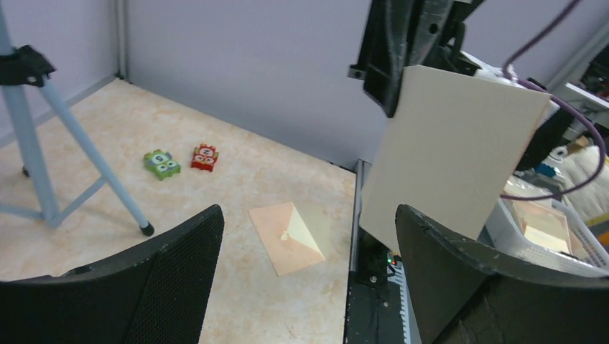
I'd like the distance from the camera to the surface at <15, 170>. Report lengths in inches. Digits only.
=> 22
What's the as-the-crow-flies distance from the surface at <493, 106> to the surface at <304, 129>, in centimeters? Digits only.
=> 75
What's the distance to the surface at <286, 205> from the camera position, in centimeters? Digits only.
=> 72
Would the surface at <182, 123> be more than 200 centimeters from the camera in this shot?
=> no
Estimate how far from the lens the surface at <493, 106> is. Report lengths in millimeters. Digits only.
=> 173
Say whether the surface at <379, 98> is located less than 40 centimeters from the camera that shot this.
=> yes
